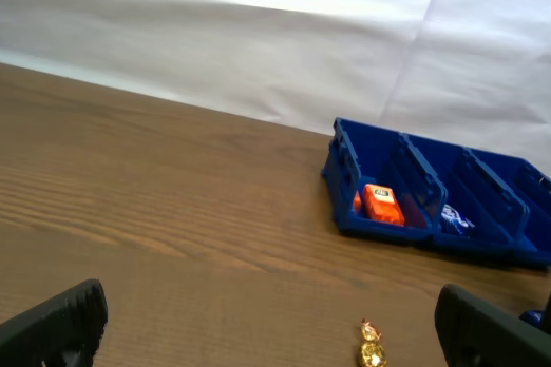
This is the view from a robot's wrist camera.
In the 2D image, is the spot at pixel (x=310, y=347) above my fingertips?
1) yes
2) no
2
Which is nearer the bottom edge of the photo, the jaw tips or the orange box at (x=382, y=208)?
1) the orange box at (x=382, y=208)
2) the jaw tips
2
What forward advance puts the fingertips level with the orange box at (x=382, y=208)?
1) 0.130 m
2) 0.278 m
2
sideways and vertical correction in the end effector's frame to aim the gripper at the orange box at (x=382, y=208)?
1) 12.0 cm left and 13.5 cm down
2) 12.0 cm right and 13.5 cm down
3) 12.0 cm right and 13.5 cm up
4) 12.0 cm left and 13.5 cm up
2
